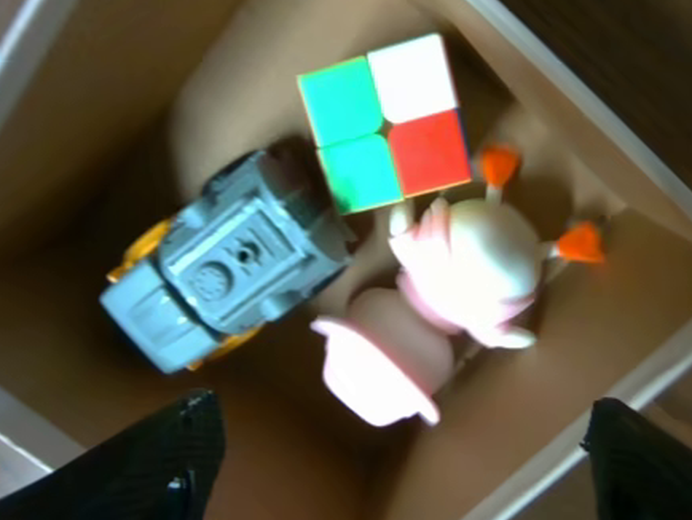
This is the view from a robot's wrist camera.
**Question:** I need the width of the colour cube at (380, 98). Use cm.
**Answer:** Just about 4.9 centimeters.

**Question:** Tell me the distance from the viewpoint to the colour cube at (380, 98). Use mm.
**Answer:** The colour cube at (380, 98) sits about 171 millimeters away.

